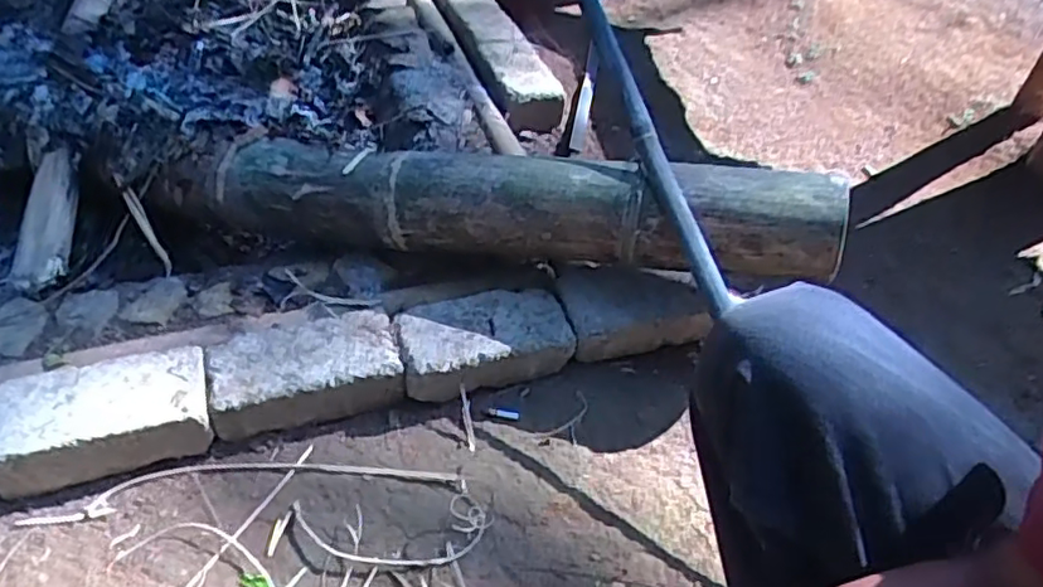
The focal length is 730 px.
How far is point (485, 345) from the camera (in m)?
0.869
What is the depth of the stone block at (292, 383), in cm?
85.6
